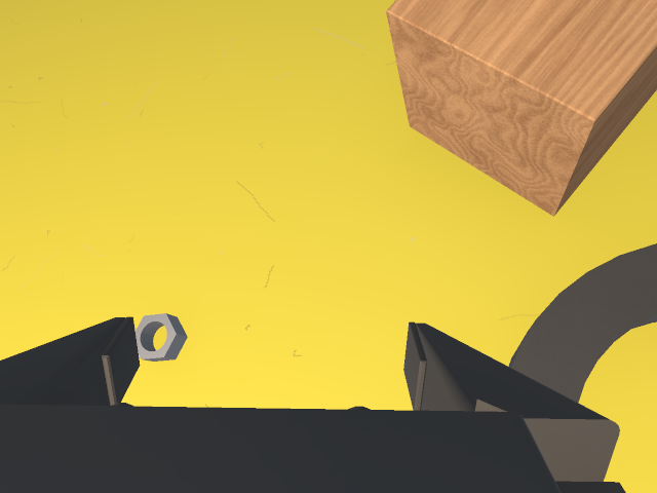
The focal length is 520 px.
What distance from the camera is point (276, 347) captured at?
7.30 inches

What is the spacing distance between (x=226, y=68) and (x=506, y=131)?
0.13 metres

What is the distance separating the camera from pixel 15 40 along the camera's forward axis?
27.1 cm

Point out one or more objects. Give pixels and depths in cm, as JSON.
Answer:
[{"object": "block", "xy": [526, 83], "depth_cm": 12.5}, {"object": "nut", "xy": [149, 333], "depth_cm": 19.6}]

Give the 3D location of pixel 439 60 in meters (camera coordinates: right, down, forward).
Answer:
(0.031, -0.051, 0.143)

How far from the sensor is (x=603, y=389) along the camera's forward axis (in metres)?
0.16

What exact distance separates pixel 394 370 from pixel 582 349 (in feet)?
0.19

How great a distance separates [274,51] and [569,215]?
138 millimetres

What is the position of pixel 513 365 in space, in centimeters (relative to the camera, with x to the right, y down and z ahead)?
(5.1, 3.2, 14.2)

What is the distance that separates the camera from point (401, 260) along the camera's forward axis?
0.18m

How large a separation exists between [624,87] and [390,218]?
0.09 metres

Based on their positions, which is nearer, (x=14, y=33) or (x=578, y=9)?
(x=578, y=9)

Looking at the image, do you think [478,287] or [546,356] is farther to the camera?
[478,287]

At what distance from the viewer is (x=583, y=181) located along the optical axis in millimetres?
176

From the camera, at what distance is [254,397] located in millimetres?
182

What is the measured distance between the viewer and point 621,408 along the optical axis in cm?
15.3

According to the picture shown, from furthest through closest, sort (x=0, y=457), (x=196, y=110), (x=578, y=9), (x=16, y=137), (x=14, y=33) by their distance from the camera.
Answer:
1. (x=14, y=33)
2. (x=16, y=137)
3. (x=196, y=110)
4. (x=578, y=9)
5. (x=0, y=457)

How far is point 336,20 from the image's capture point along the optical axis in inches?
8.78
